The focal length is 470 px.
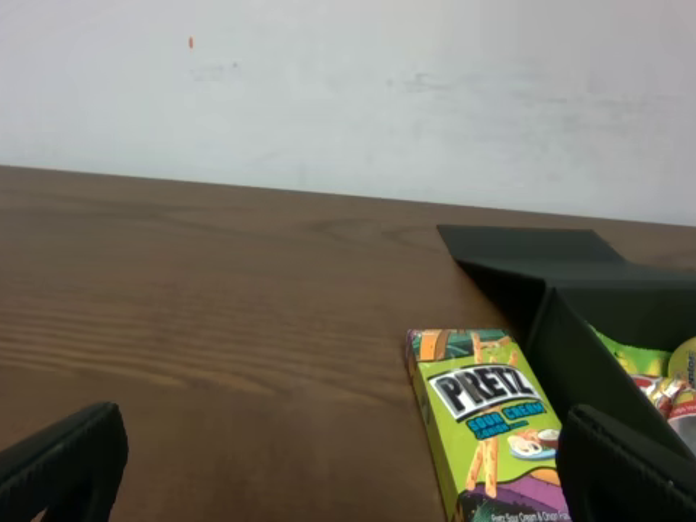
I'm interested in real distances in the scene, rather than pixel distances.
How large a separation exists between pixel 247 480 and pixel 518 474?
0.148 m

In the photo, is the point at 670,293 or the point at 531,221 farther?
the point at 531,221

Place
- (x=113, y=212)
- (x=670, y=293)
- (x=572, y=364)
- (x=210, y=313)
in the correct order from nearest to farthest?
(x=572, y=364) → (x=670, y=293) → (x=210, y=313) → (x=113, y=212)

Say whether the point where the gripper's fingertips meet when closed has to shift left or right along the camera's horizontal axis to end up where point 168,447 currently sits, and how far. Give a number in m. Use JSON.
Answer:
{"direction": "left", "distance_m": 0.105}

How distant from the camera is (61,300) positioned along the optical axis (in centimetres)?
38.6

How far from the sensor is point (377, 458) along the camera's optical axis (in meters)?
0.284

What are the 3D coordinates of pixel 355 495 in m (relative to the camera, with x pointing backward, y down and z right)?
(-0.263, 0.131, 0.004)

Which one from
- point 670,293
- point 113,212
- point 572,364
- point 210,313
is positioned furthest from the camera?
point 113,212

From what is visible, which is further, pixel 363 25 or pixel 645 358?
pixel 363 25

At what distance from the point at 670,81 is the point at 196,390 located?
0.604 meters

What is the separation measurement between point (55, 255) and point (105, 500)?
0.428m

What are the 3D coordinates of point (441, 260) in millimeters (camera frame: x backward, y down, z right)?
(-497, -1, 98)

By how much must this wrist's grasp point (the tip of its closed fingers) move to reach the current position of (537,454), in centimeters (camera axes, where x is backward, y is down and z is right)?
(-16.0, 7.1, 10.5)

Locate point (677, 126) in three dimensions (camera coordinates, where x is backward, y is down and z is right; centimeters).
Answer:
(-57.0, -16.2, 39.7)

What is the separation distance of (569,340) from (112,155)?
1.921 ft

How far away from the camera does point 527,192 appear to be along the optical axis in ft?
2.029

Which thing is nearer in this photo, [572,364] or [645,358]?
[572,364]

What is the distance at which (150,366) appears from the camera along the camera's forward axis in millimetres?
334

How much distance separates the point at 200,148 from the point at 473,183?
35.7 centimetres

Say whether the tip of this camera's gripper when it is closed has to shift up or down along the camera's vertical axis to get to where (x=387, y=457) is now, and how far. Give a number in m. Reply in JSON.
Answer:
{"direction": "down", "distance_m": 0.086}

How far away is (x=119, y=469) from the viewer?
94 mm

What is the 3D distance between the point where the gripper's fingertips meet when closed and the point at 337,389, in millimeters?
242

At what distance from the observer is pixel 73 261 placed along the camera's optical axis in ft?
1.438

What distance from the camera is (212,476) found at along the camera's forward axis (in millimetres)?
265

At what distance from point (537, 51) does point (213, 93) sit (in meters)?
0.382

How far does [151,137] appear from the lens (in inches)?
23.77

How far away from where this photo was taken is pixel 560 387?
1.012 feet
